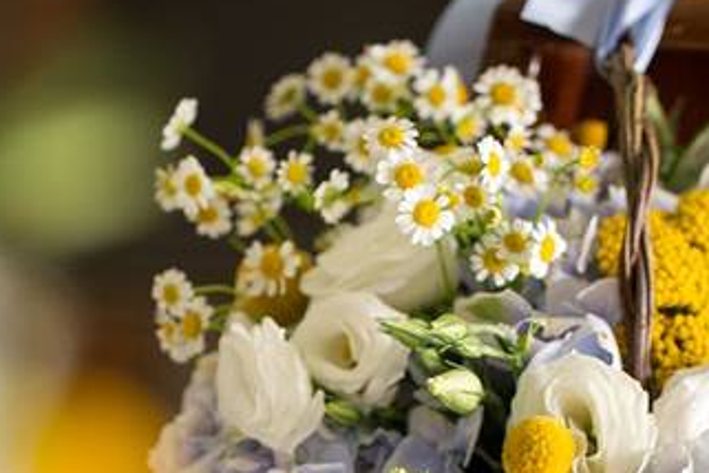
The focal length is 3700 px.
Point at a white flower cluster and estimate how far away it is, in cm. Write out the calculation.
Position in the image: (376, 173)
Endpoints: (164, 208), (601, 138)
Size in pixels = √((601 − 164)² + (208 − 138)²) = 443 px
Real size ≈ 14.8 cm
Depth = focal length × real size ÷ size in pixels = 3700 × 14.8 ÷ 443 = 123.6 cm
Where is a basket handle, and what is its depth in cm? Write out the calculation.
Position in the image: (639, 200)
Endpoints: (626, 40), (643, 381)
Size in pixels = √((643 − 626)² + (381 − 40)²) = 341 px
Real size ≈ 10.9 cm
Depth = focal length × real size ÷ size in pixels = 3700 × 10.9 ÷ 341 = 118.3 cm
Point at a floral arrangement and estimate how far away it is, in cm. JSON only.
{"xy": [535, 414], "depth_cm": 116.1}
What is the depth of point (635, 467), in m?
1.151
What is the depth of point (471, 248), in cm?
121.5
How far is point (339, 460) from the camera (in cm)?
119.6
